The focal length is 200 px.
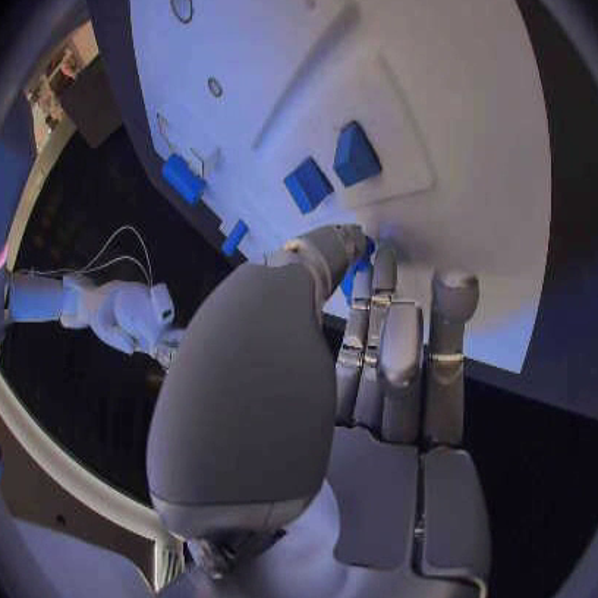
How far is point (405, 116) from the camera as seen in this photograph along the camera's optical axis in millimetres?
61

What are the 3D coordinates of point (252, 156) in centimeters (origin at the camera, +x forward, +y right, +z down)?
(14.4, -3.9, -9.3)

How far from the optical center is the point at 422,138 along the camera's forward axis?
0.064 meters

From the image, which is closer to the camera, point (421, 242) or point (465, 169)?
point (465, 169)

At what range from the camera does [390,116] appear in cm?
6.3

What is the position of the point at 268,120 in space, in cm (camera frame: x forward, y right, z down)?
(10.3, -2.0, -8.8)

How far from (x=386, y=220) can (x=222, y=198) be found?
8.59 inches

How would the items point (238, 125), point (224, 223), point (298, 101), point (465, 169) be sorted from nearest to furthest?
1. point (465, 169)
2. point (298, 101)
3. point (238, 125)
4. point (224, 223)

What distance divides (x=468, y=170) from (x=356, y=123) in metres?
0.053

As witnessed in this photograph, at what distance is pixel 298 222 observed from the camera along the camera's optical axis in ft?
0.587

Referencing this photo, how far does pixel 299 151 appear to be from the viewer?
4.34 inches

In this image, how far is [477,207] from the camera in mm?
66

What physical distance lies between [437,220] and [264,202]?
0.156m

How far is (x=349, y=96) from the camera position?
0.067 metres

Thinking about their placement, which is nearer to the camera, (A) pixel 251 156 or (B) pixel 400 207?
(B) pixel 400 207

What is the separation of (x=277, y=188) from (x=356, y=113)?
0.097 m

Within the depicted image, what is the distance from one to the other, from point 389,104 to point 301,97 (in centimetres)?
4.7

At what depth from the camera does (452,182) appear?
0.068 meters

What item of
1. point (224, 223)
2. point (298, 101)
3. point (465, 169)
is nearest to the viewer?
point (465, 169)

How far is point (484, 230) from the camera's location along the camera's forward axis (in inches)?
2.76

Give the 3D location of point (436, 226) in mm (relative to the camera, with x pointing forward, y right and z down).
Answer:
(92, 76, -34)

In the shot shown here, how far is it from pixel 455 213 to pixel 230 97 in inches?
5.68

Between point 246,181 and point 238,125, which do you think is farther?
point 246,181
